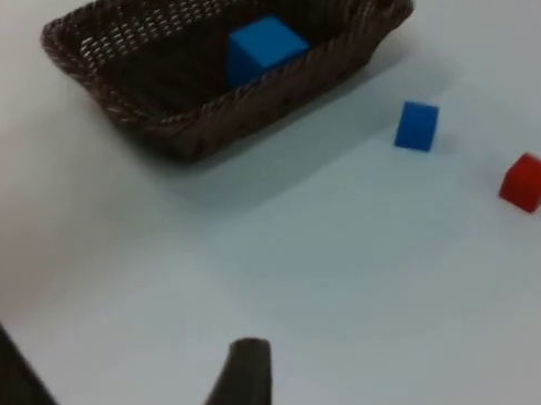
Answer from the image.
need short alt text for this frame Wicker basket and colored blocks on a white surface
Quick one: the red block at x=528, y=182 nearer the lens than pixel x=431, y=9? yes
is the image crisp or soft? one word Soft
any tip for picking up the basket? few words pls Grip the rim and keep it level
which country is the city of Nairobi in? It's in Kenya
